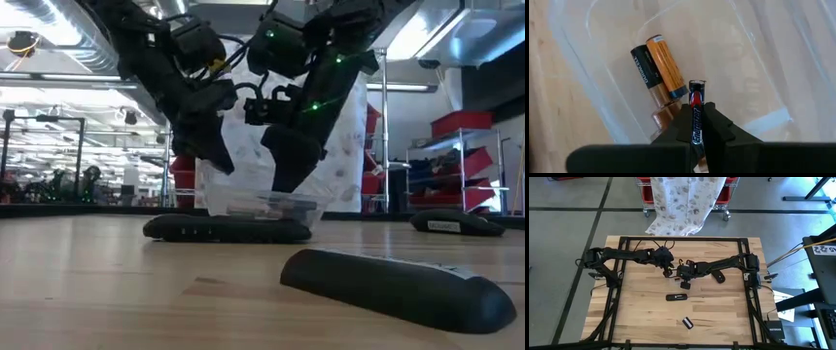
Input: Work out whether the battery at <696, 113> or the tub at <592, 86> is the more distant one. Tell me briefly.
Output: It's the tub.
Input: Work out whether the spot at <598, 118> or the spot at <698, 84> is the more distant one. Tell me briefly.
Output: It's the spot at <598, 118>.
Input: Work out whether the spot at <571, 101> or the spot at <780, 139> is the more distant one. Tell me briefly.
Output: It's the spot at <780, 139>.
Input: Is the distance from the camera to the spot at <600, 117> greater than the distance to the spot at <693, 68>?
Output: nope
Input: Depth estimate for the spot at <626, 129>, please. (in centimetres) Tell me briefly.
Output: It's about 13.8 cm away.
